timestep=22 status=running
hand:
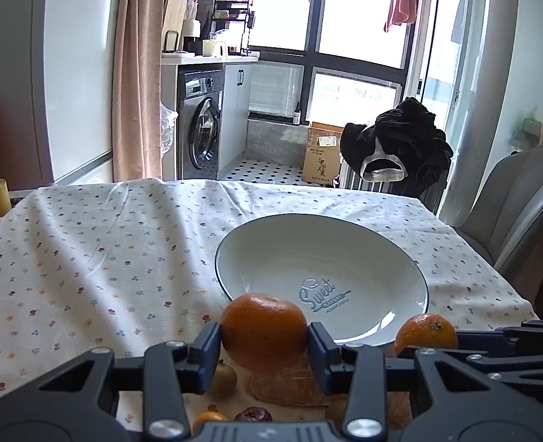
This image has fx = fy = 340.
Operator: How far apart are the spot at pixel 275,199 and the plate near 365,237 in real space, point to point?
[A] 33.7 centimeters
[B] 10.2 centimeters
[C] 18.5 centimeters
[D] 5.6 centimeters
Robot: [C]
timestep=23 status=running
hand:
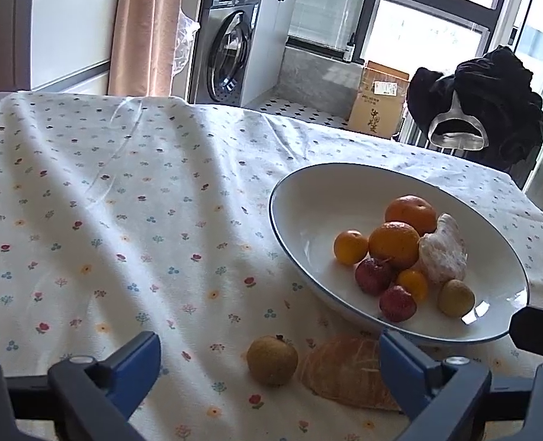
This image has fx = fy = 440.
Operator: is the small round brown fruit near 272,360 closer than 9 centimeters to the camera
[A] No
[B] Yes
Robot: [A]
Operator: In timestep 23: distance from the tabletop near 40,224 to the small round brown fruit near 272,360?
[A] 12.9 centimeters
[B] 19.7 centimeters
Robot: [B]
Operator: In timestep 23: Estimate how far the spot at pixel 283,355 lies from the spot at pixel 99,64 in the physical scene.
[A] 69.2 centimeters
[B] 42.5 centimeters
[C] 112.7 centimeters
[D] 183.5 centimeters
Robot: [C]
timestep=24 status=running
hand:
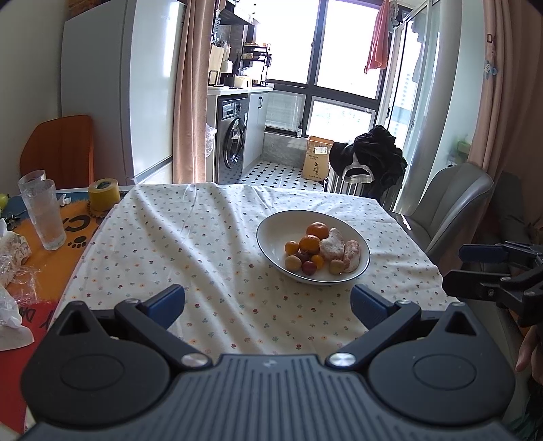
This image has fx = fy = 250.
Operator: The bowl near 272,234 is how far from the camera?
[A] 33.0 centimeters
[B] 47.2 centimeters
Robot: [B]
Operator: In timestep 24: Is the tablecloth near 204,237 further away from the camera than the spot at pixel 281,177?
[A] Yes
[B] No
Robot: [B]
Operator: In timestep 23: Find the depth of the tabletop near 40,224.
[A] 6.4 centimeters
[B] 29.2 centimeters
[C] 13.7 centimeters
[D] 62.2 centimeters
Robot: [B]
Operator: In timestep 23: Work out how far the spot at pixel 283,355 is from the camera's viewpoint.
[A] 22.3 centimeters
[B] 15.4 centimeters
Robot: [A]
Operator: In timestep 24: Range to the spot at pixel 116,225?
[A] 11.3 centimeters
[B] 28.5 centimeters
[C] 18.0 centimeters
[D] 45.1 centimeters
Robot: [D]
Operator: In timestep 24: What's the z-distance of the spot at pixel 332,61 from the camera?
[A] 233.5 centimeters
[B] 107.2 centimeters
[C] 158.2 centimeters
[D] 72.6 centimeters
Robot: [A]
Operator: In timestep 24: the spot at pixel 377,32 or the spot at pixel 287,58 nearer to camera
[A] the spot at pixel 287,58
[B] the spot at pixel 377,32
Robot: [B]
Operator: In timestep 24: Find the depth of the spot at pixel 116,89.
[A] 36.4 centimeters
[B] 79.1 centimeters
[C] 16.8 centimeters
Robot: [B]
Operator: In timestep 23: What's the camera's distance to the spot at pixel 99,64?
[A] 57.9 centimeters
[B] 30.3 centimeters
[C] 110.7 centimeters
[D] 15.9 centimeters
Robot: [C]
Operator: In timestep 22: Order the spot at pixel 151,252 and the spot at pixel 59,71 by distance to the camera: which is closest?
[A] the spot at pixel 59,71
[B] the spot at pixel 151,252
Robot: [B]
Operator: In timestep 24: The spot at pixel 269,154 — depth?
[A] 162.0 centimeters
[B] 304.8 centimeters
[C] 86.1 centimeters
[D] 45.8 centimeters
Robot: [B]
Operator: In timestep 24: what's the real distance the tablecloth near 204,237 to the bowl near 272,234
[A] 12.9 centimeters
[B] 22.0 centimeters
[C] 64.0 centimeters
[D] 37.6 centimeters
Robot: [A]
